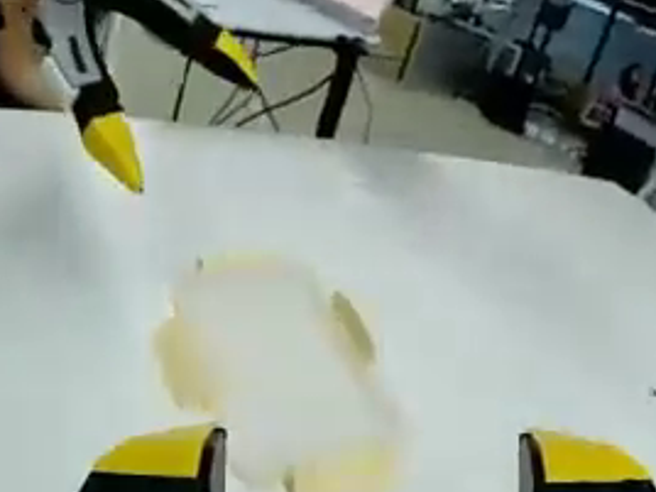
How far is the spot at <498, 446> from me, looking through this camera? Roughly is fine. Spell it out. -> thirty centimetres
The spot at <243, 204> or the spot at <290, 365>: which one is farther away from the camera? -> the spot at <243, 204>
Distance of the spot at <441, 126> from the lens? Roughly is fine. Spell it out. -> three hundred eighty-nine centimetres
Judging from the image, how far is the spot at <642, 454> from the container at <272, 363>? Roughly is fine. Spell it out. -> twenty-eight centimetres
